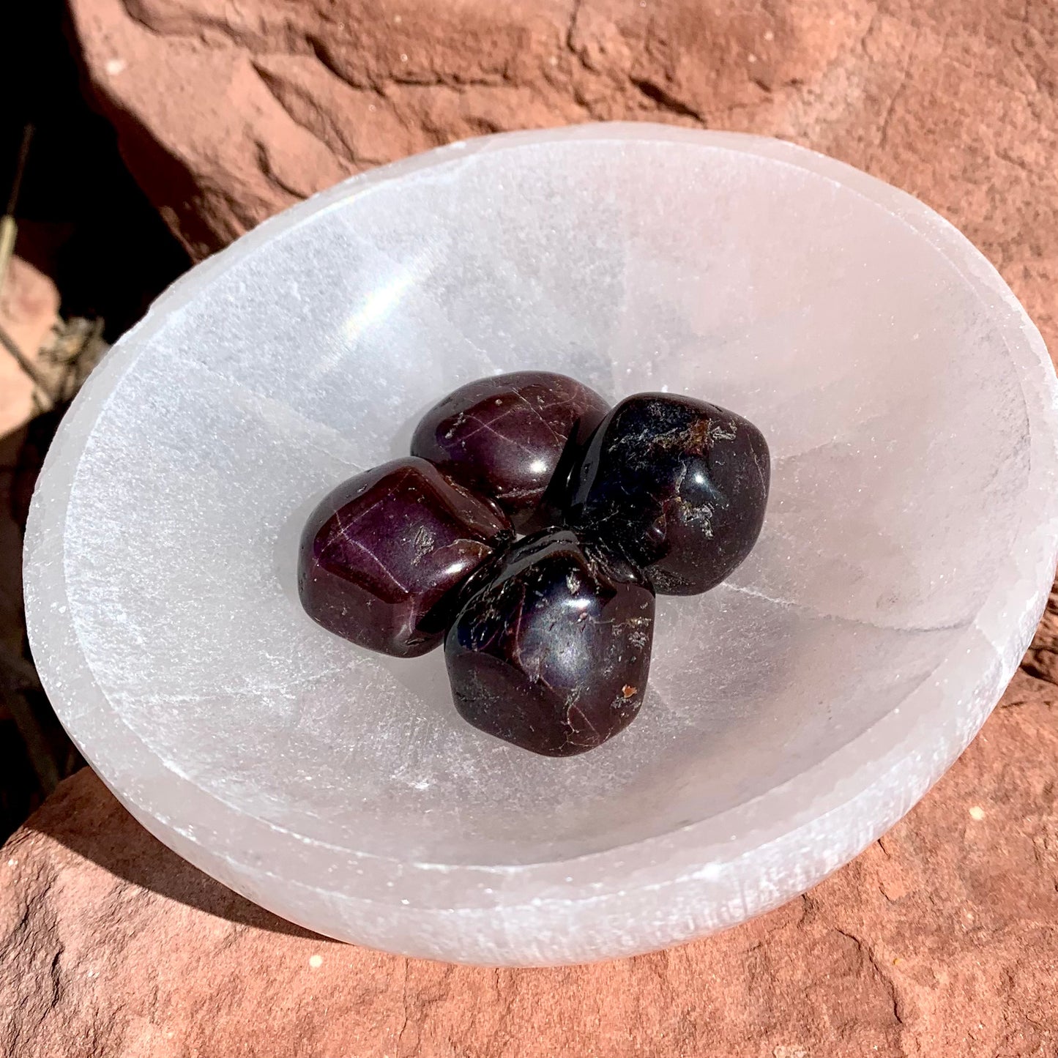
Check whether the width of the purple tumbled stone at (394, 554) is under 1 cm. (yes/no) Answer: No.
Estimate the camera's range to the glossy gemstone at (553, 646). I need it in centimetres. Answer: Approximately 18.1 cm.
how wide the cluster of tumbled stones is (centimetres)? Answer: Approximately 6.0 cm.
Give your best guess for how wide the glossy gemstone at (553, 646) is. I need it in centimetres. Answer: Approximately 2.5 cm.
